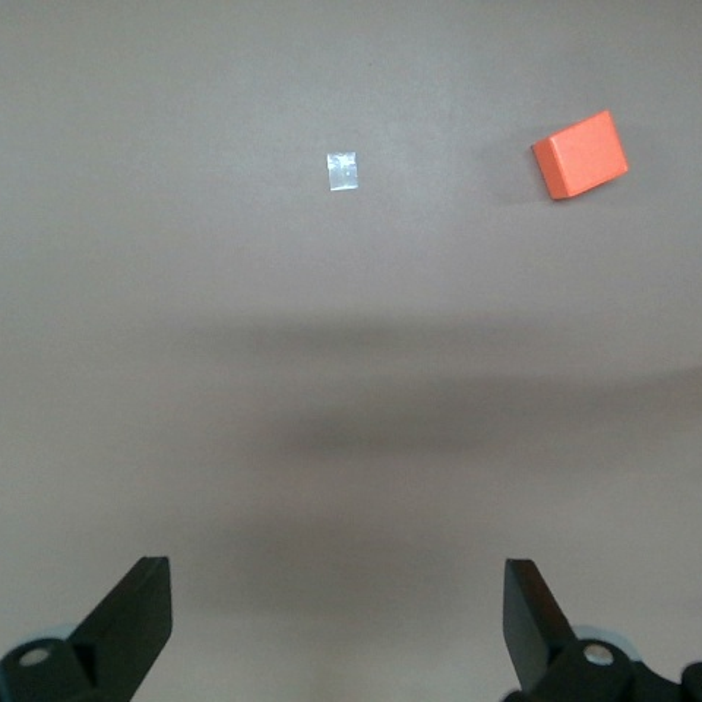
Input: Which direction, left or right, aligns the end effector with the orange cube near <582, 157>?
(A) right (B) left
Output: (A)
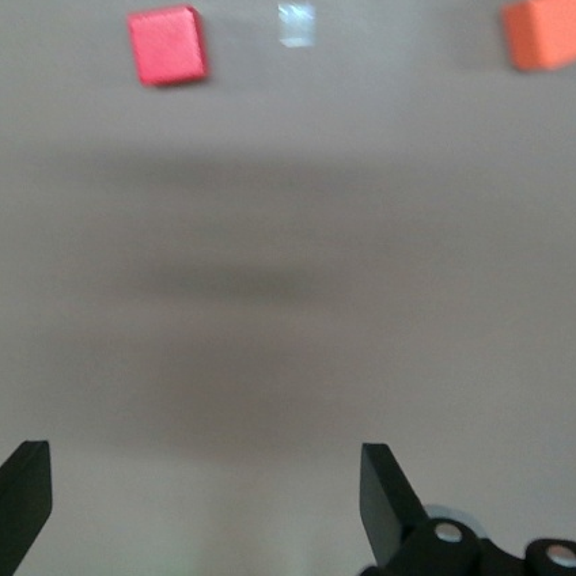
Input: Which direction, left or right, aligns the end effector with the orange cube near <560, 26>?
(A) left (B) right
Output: (B)
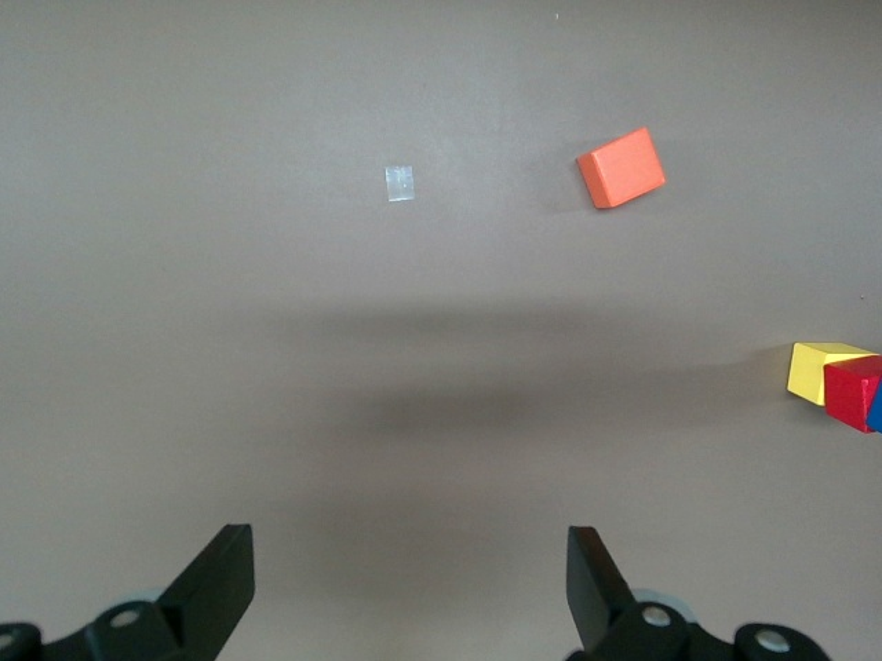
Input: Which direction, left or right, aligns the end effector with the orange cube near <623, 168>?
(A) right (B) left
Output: (A)
